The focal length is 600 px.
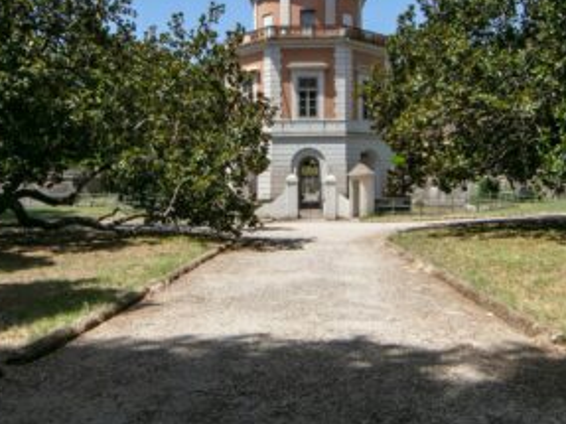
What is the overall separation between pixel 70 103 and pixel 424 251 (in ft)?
31.9

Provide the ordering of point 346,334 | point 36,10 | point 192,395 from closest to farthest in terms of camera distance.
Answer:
1. point 192,395
2. point 346,334
3. point 36,10

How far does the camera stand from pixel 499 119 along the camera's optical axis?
14721mm

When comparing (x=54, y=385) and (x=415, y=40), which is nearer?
(x=54, y=385)

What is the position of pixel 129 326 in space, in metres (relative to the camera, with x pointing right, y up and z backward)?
(-1.82, -1.36, -7.25)

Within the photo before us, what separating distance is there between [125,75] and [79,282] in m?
9.34

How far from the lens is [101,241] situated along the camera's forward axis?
16.8m

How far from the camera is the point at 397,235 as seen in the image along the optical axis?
713 inches

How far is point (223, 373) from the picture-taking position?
5364 mm

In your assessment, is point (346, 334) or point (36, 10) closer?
point (346, 334)

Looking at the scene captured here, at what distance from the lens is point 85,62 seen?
17232mm

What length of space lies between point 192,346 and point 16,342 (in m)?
1.72

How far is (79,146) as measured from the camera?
54.1 feet

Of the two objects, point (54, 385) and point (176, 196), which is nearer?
point (54, 385)

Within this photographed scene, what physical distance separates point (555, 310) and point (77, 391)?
17.6ft

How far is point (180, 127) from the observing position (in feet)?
60.0

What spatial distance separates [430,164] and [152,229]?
9903 millimetres

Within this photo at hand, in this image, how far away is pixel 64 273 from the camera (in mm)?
10891

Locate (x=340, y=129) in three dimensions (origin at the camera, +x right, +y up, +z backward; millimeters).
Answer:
(3206, 4588, -33252)

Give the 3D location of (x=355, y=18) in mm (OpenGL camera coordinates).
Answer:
(4379, 11490, -35626)

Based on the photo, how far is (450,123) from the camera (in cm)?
1622

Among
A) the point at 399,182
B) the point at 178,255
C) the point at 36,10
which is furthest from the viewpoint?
the point at 399,182

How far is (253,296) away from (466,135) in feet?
29.9
